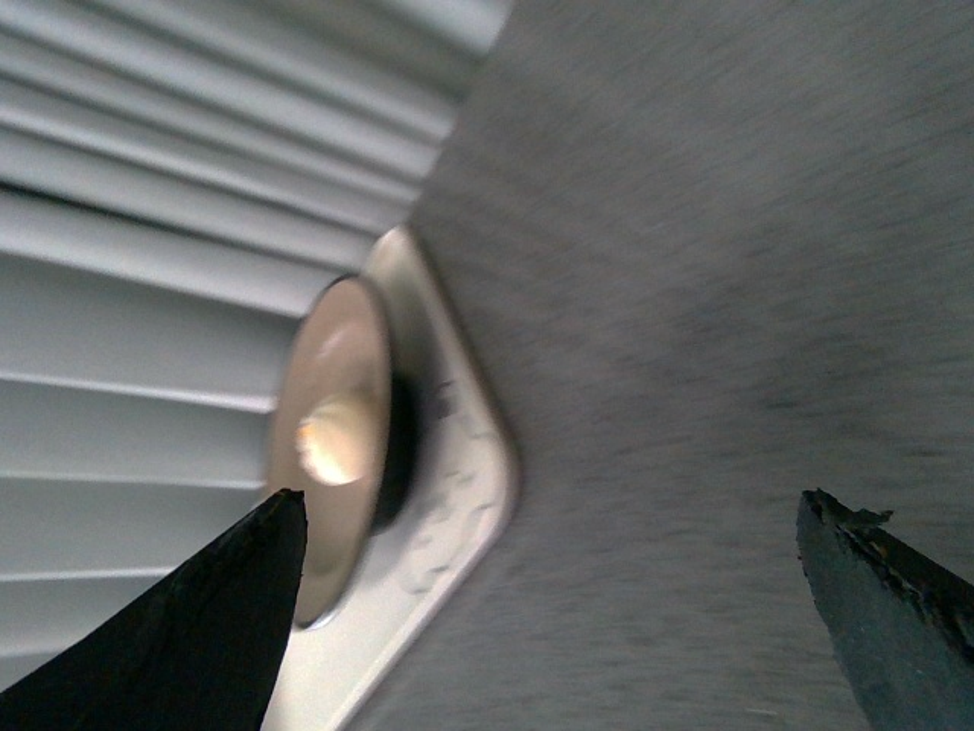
> Depth of the tray located at (457,518) from the viewer in centimeters?
Approx. 31.8 centimetres
> You're looking through the wrist camera. How would you move to aim straight at the tray located at (457,518) in centimeters?
2.4 centimetres to the left / 15.6 centimetres down
